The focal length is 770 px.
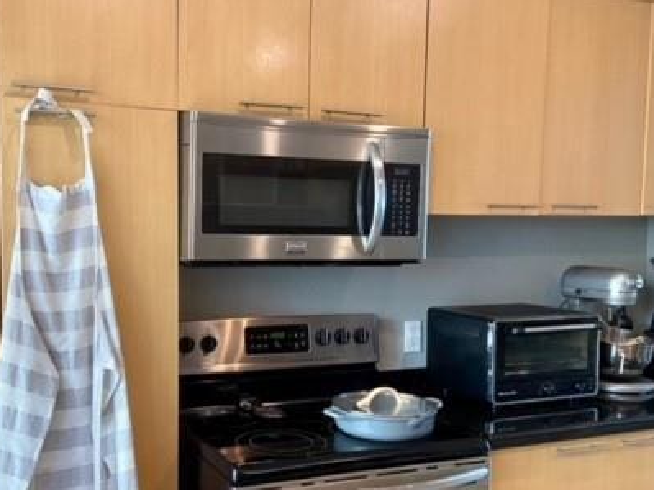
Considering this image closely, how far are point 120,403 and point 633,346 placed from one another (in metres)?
1.84

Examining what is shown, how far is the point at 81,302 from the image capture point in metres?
1.87

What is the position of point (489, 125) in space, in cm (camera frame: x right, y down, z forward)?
(52, -39, 258)

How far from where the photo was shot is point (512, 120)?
2.62 m

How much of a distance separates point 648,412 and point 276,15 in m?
1.70

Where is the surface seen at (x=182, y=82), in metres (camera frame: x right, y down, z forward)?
(-0.39, -0.43, 2.06)

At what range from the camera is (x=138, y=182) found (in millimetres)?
1994

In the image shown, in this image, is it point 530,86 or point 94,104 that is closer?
point 94,104

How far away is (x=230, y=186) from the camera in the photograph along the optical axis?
2.11m

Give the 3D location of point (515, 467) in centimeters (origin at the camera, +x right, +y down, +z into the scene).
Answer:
(55, 65, 227)

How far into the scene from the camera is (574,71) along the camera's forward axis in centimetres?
274

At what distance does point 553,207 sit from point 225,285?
3.80 feet

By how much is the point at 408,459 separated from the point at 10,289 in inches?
43.8

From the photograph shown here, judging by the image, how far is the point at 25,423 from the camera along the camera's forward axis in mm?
1772

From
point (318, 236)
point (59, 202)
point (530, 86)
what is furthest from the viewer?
point (530, 86)

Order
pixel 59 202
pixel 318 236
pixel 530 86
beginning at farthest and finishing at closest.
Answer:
pixel 530 86 > pixel 318 236 > pixel 59 202

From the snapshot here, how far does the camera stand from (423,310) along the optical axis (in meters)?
2.85

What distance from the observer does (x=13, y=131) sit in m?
1.84

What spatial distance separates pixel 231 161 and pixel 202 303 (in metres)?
0.56

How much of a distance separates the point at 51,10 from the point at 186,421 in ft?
3.92

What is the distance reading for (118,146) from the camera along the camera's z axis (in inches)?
77.5

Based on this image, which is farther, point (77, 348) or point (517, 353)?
point (517, 353)
